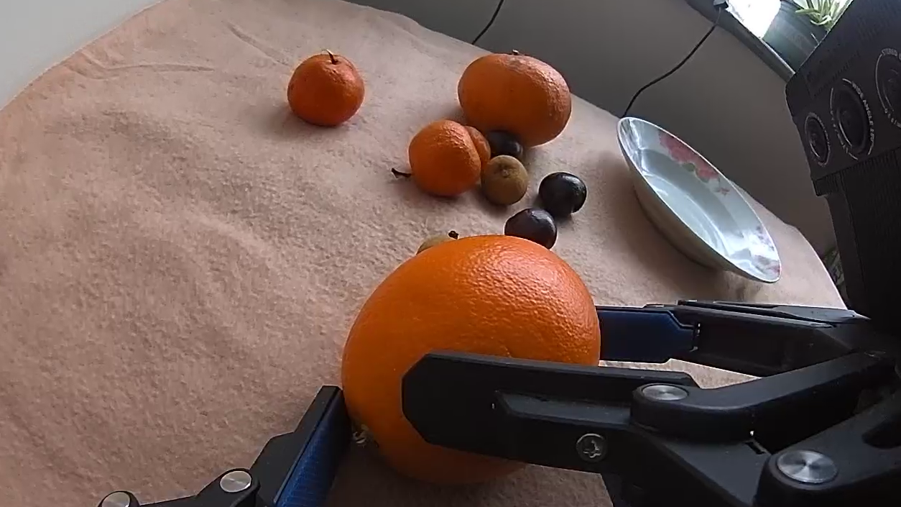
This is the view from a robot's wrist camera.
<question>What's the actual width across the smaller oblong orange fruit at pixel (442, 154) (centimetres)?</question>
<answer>3.2 centimetres or so.</answer>
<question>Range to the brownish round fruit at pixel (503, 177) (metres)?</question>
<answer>About 0.220 metres from the camera.</answer>
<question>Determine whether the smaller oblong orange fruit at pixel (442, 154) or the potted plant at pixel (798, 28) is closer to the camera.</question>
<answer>The smaller oblong orange fruit, I think.</answer>
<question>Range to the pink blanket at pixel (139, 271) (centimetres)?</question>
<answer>Estimated at 11.6 centimetres.</answer>
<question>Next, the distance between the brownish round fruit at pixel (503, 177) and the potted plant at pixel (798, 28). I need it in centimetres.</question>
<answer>Around 69.2 centimetres.</answer>
